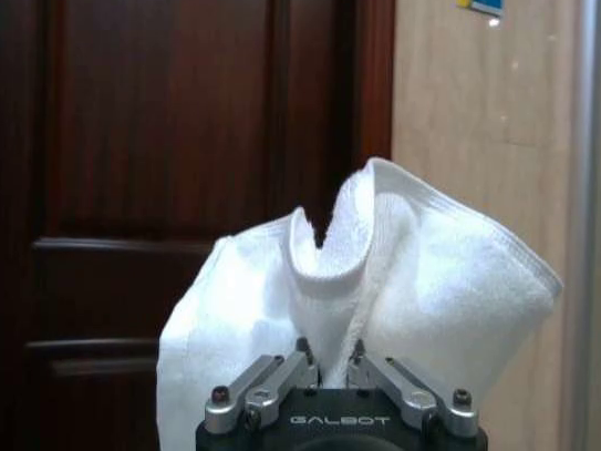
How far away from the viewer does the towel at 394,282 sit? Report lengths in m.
Looks like 0.206 m.
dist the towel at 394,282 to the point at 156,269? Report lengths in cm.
Around 58.9 cm, point to point.
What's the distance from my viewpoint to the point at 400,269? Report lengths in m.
0.209 m or so.
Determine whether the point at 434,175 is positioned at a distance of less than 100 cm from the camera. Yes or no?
Yes.
